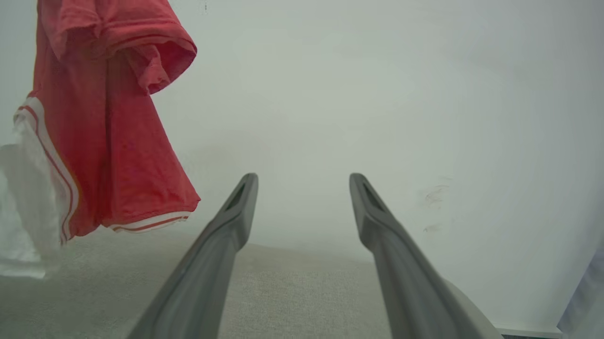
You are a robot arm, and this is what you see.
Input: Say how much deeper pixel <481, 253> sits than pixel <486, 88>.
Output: 3.3 in.
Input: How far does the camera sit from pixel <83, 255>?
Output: 13.9 in.
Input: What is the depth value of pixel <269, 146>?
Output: 24.0 in.
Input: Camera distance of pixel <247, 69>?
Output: 22.7 in.
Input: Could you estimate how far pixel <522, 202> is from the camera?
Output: 23.9 in.
